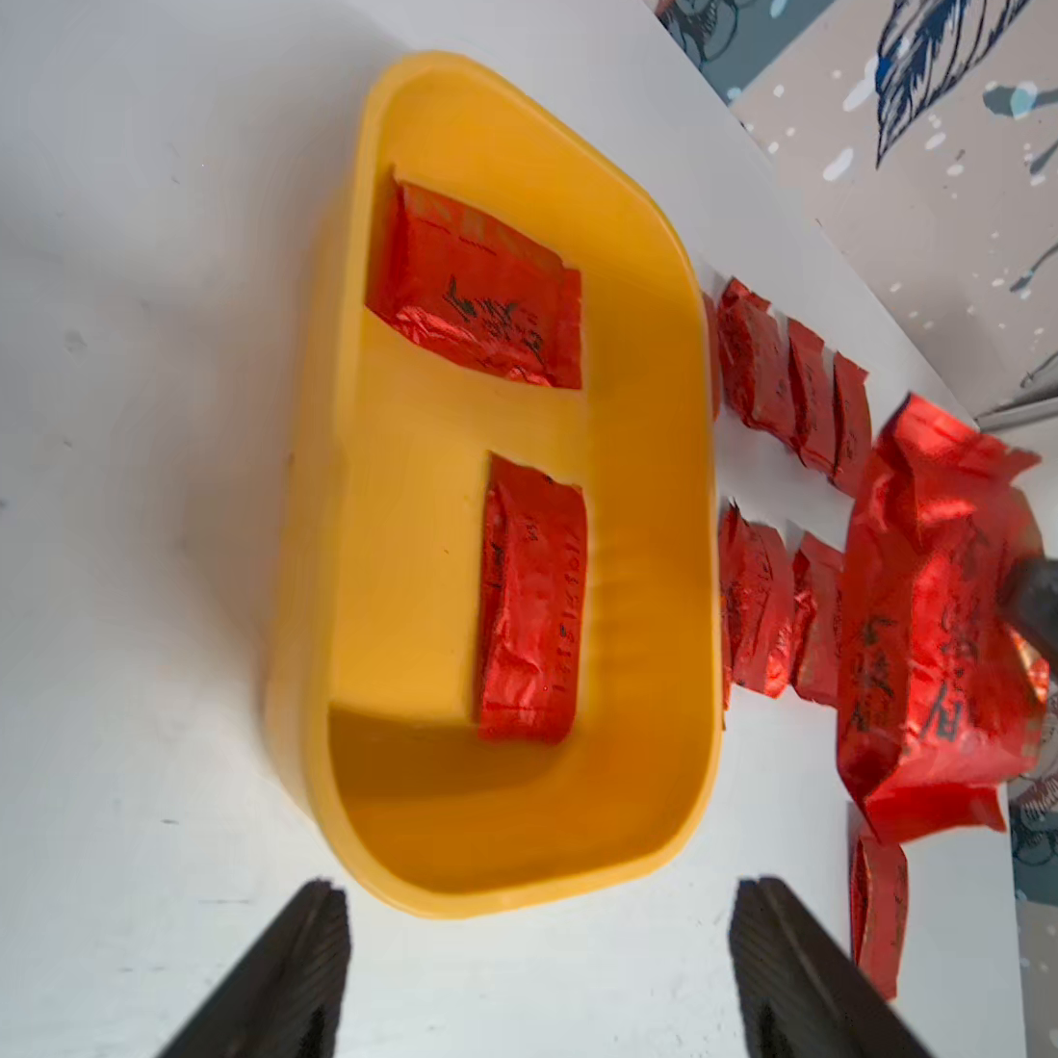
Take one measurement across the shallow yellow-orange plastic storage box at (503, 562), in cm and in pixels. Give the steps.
Real size ≈ 24.5 cm
Edge pixels: (480, 912), (535, 105)
Size in pixels = sqrt((535 - 480)^2 + (912 - 105)^2) = 809 px
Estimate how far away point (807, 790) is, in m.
0.409
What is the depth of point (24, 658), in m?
0.166
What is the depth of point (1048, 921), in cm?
67.1
